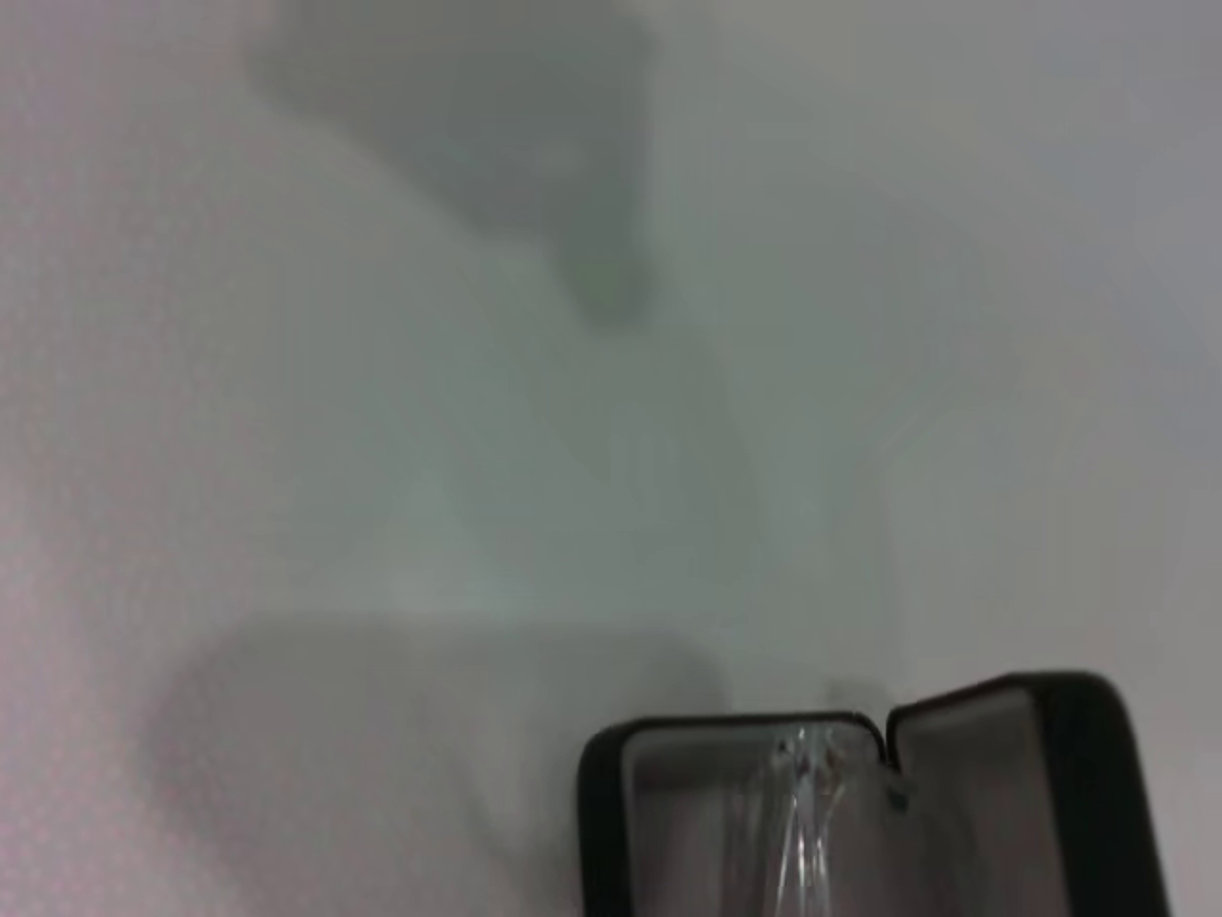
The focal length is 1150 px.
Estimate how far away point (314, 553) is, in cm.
20.6
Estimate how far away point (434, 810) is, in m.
0.204
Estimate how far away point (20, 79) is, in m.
0.200
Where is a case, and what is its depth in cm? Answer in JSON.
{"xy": [969, 801], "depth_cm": 20.8}
